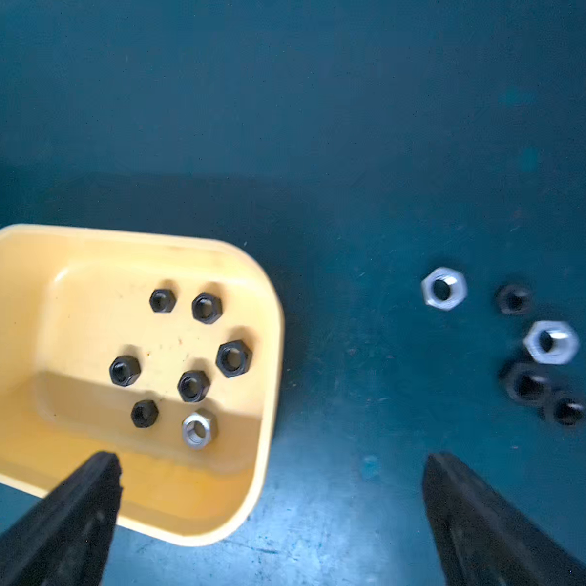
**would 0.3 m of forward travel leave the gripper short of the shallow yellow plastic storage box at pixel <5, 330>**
No.

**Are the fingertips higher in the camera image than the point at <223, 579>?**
Yes.

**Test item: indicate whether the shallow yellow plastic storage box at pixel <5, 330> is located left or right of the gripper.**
Left.

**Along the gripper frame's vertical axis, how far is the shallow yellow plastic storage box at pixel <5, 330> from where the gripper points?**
0.061 m down.

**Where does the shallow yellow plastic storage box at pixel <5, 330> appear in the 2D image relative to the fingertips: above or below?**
Above.

